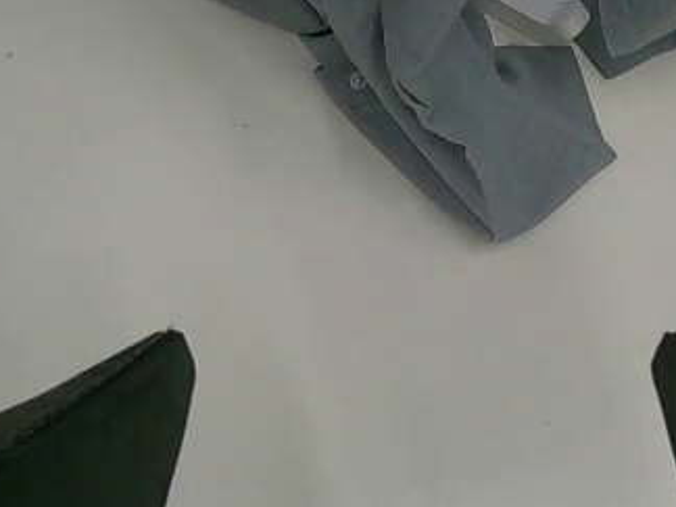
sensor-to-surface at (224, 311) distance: 18.7 inches
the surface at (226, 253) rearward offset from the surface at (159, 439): 13.9 inches
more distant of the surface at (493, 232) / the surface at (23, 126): the surface at (23, 126)
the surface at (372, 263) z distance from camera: 19.2 inches
